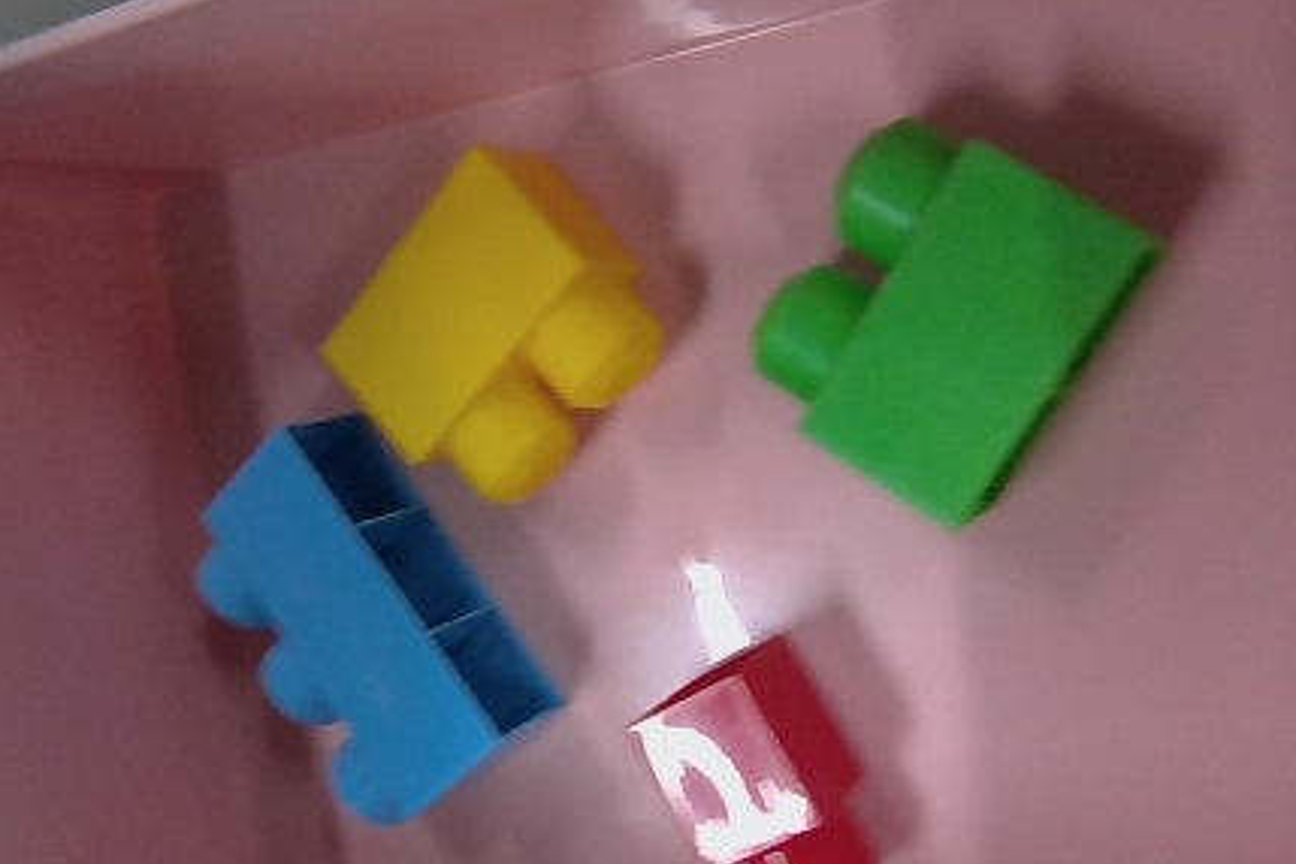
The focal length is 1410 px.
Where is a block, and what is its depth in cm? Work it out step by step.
Position in the image: (327, 557)
Edge pixels: (250, 459), (467, 771)
Size in pixels = √((467 − 250)² + (771 − 459)²) = 380 px
Actual size ≈ 9.4 cm
Depth = focal length × actual size / size in pixels = 1410 × 9.4 / 380 = 34.9 cm
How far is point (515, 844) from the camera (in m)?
0.370
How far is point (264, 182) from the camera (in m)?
0.371
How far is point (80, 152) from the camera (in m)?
0.338
